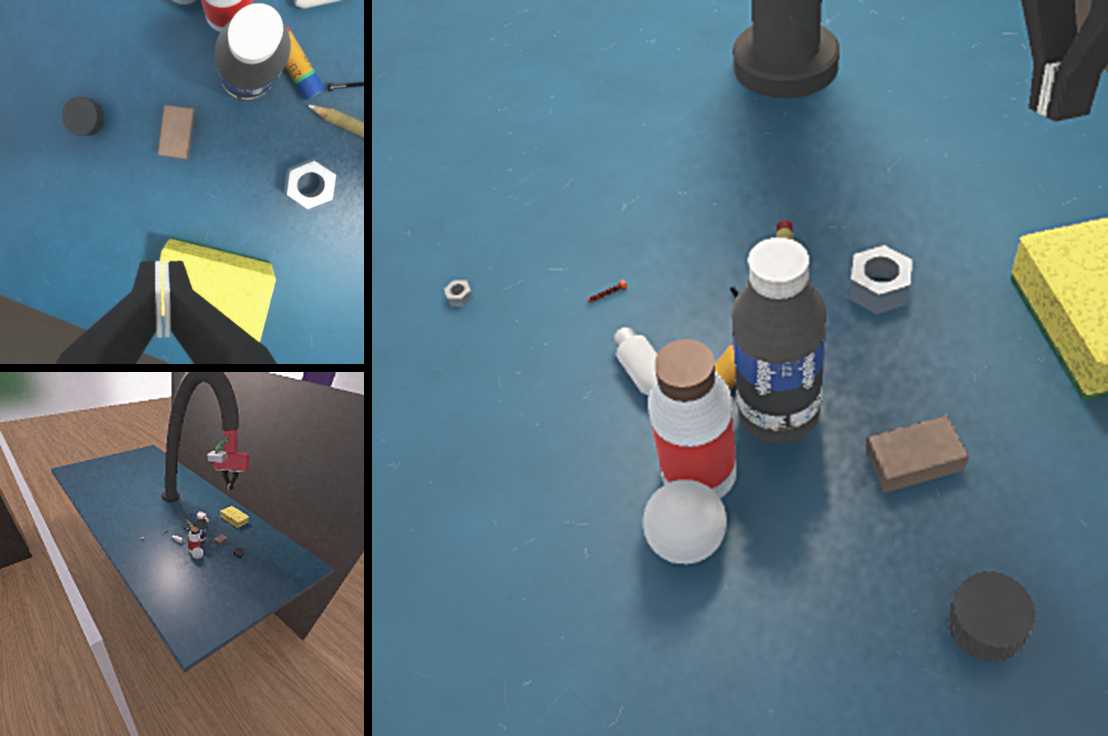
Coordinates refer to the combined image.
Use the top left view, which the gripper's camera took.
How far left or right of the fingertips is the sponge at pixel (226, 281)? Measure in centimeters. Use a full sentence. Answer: The left/right gap between the gripper fingers and the sponge at pixel (226, 281) measures 6.3 centimeters to the right.
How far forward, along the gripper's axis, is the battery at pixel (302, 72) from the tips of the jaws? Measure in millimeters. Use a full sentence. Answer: Ignoring sideways offset, the battery at pixel (302, 72) is ahead of the fingertips along the approach axis by 176 millimeters.
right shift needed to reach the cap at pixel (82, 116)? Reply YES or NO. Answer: NO.
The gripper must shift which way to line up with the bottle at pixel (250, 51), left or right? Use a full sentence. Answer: Horizontally, the bottle at pixel (250, 51) is offset from the gripper to the right.
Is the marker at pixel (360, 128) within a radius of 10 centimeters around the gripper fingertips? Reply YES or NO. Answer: NO.
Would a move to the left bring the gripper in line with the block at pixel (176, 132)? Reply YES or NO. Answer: NO.
